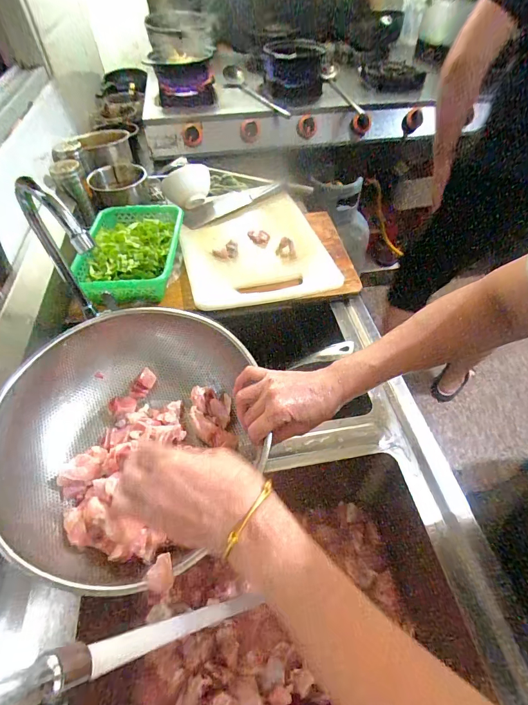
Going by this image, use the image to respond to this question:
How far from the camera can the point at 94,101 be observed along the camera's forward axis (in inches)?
53.58

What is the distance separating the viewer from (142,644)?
22.7 centimetres

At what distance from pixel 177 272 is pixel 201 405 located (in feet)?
1.10

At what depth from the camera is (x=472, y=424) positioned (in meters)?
1.55

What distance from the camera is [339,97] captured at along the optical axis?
132.6 cm

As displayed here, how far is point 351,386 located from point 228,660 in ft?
1.46

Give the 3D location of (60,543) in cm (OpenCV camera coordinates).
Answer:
(-23.4, 21.9, 41.4)

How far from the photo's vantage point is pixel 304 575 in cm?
24.2

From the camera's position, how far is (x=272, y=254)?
30.22 inches

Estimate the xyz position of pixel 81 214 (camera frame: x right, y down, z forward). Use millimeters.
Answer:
(-431, -325, 851)

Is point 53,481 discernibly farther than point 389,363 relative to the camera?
Yes

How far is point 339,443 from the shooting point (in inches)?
20.38

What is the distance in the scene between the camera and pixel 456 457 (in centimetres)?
132.3

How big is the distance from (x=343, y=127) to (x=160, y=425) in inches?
44.34

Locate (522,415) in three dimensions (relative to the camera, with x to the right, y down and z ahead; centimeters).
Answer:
(107.4, 26.3, 149.5)

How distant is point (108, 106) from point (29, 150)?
0.72 metres

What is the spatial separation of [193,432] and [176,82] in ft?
3.99

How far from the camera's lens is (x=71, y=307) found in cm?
60.6

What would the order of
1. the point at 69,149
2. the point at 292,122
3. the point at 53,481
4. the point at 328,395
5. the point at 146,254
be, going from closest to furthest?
the point at 328,395 < the point at 53,481 < the point at 146,254 < the point at 69,149 < the point at 292,122

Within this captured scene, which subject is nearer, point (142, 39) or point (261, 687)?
point (261, 687)

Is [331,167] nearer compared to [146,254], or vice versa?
[146,254]

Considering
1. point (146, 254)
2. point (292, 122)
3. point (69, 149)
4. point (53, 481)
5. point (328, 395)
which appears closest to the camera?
point (328, 395)

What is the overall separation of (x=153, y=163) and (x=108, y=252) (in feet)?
1.91
